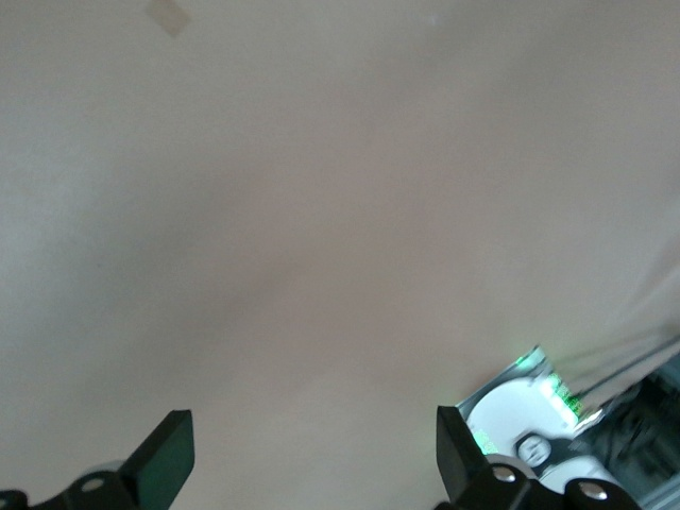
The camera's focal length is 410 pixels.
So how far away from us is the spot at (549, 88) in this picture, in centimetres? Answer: 46.8 cm
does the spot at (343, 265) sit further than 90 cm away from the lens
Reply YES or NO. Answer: NO
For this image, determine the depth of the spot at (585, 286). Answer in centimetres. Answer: 62.5 cm
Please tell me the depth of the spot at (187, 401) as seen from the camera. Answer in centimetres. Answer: 53.0 cm
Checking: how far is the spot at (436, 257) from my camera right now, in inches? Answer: 20.9 in
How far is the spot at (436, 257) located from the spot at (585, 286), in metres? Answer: 0.272 m
